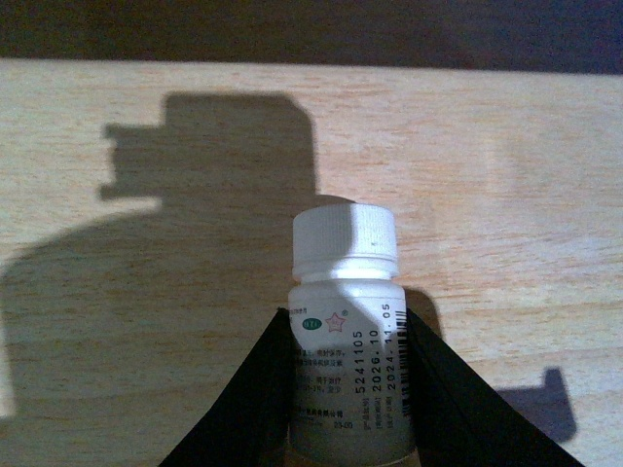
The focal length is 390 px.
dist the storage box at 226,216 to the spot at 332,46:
Not in this picture.
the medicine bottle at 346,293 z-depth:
0.085 metres.
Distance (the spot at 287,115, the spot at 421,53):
0.057 metres.
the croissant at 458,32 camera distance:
No croissant visible.
